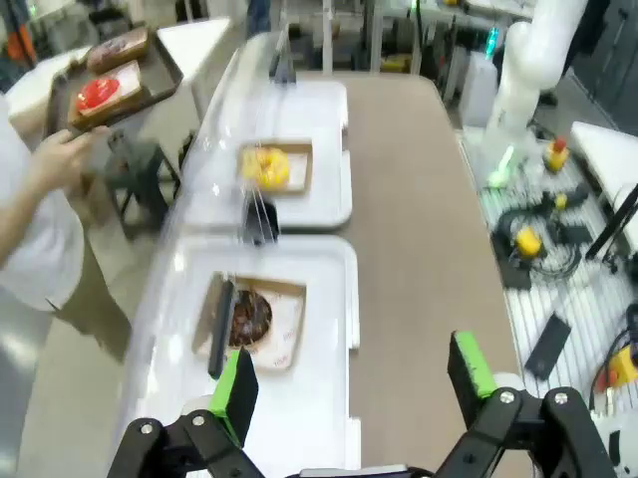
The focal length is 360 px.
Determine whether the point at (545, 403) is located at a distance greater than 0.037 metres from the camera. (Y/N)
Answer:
Y
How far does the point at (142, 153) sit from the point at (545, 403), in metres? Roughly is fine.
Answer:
1.72 metres
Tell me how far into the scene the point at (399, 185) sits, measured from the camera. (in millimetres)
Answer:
676 millimetres
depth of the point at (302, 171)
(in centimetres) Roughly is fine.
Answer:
68 centimetres
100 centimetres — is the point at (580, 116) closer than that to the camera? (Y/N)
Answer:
N
